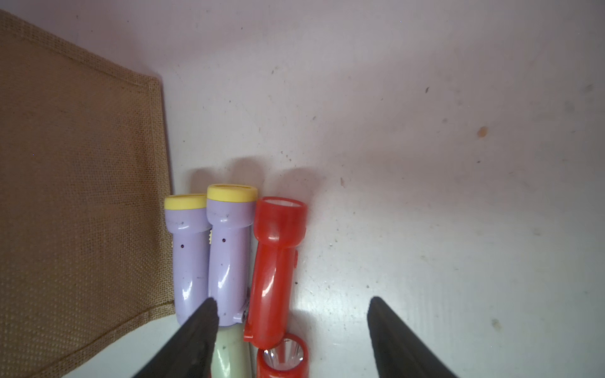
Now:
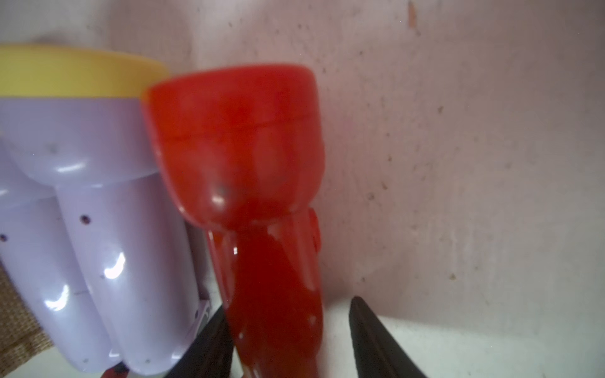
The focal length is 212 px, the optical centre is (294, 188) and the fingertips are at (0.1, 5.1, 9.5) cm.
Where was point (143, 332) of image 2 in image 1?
[227, 296]
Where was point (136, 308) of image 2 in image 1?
[228, 282]
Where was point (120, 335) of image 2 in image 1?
[219, 293]
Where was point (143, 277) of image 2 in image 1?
[234, 268]
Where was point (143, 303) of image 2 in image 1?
[232, 280]
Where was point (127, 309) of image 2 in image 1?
[225, 281]
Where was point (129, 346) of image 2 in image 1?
[221, 302]
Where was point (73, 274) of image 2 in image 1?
[199, 267]
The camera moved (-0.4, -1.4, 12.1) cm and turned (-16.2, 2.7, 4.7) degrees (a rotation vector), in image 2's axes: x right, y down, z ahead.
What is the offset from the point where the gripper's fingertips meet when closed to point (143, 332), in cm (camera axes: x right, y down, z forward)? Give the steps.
Same point in image 1: (227, 296)
Lens distortion: small
Without the rotation = (227, 296) rotated by (16.2, -2.7, -4.7) degrees = (229, 234)
Disparity in y = 234 - 332 = -98 px
Pixels from centre = 234 - 188 = 46 px
Depth = (focal length × move down - pixels from centre × move ahead) / disparity = (212 × (-1.4) - 46 × 12.1) / (-98) = (-296.8 - 556.6) / (-98) = -853.4 / (-98) = 8.7 cm
Right of the camera ≈ -6.2 cm
Down from the camera ≈ 5.5 cm
Offset = (right, down, depth) - fingertips = (-6.2, 5.5, 8.7) - (0.1, 5.1, 9.5) = (-6.3, 0.4, -0.8) cm
If I closed now, would that point be between the fingertips? no
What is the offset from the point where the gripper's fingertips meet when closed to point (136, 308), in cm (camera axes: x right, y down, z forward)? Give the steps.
Same point in image 1: (228, 282)
Lens distortion: small
Without the rotation = (228, 282) rotated by (16.2, -2.7, -4.7) degrees = (228, 223)
Disparity in x = 228 - 136 = 92 px
Pixels from centre = 228 - 294 = -66 px
Depth = (focal length × move right - pixels from centre × move ahead) / disparity = (212 × (-0.4) - (-66) × 12.1) / 92 = (-84.8 - (-798.6)) / 92 = 713.8 / 92 = 7.8 cm
Right of the camera ≈ -5.8 cm
Down from the camera ≈ 4.1 cm
Offset = (right, down, depth) - fingertips = (-5.8, 4.1, 7.8) - (0.1, 5.1, 9.5) = (-5.9, -1.0, -1.7) cm
If I closed now, would that point be between the fingertips? no
